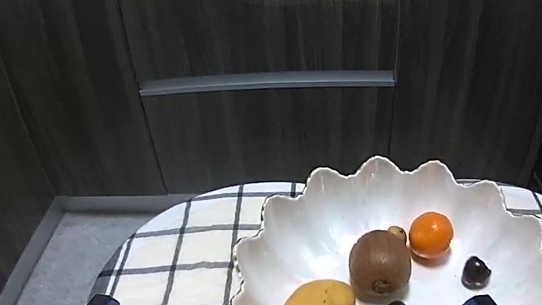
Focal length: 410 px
The breadth of the kiwi at <379, 259> is about 5.4cm.
Depth-wise, of the kiwi at <379, 259> and the white scalloped bowl, the nearer is the kiwi.
